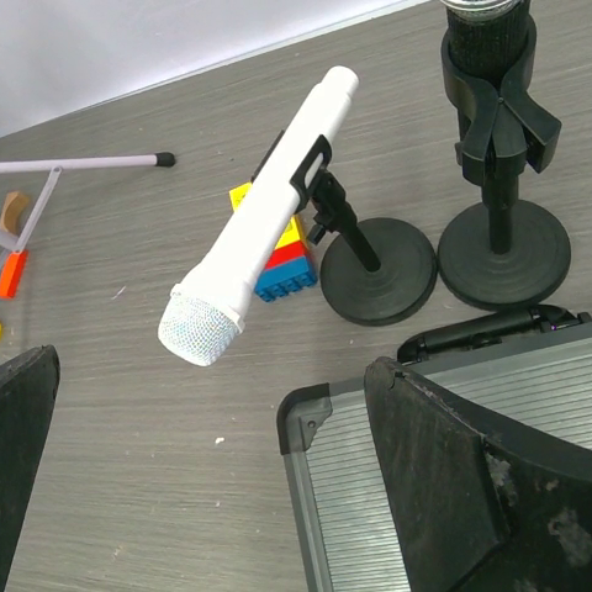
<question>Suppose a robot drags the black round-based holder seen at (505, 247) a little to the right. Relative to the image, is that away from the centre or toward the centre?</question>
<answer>Away from the centre.</answer>
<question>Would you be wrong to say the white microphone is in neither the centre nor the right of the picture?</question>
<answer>No.</answer>
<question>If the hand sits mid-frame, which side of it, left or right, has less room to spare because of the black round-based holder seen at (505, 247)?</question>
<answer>Right.</answer>
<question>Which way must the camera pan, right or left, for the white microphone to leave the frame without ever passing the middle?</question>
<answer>Right.</answer>
